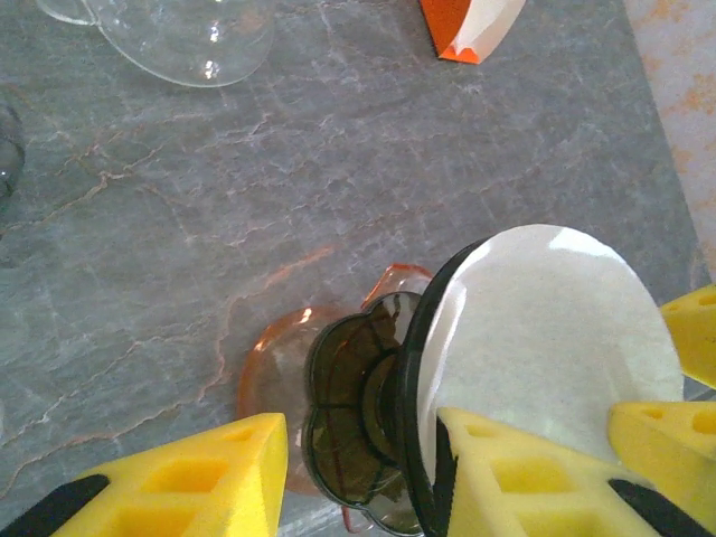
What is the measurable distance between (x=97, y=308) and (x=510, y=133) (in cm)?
36.9

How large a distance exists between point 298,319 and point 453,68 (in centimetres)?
27.5

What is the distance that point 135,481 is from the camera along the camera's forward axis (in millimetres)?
64

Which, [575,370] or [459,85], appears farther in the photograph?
[459,85]

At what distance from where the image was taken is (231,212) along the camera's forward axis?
26.3cm

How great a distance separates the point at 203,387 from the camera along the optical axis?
0.766 ft

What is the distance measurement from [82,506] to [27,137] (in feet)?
0.748

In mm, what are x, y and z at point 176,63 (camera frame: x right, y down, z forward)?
(-107, -125, 265)

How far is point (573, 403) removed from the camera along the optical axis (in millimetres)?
135

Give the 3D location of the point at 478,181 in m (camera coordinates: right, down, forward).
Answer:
(0.108, -0.075, 0.376)

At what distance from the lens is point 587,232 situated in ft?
1.441

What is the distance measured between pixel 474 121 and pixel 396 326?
0.270m

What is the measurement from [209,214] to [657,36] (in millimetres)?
707

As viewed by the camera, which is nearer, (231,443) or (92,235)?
(231,443)

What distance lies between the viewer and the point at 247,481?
0.065m

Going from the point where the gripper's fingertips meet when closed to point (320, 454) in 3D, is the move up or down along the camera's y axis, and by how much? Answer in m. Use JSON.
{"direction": "down", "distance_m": 0.034}

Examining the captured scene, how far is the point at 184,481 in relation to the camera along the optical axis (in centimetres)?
7.3

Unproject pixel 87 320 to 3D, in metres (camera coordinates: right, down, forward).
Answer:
(-0.130, 0.025, 0.214)

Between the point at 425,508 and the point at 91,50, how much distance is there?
280 mm

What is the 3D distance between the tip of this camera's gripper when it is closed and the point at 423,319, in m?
0.029

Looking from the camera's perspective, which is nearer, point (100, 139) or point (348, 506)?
point (348, 506)

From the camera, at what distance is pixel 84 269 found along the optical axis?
8.60 inches

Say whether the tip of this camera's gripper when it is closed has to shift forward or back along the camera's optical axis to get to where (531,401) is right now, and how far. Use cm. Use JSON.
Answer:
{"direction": "forward", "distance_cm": 3.7}

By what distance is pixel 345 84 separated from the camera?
0.327 m

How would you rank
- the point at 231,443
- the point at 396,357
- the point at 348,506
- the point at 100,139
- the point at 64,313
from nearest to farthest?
the point at 231,443, the point at 348,506, the point at 396,357, the point at 64,313, the point at 100,139

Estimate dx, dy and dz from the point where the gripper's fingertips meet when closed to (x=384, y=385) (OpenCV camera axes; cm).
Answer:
(1.2, 1.3, 8.6)

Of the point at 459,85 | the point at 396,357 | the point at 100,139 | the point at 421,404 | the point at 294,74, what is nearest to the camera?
the point at 421,404
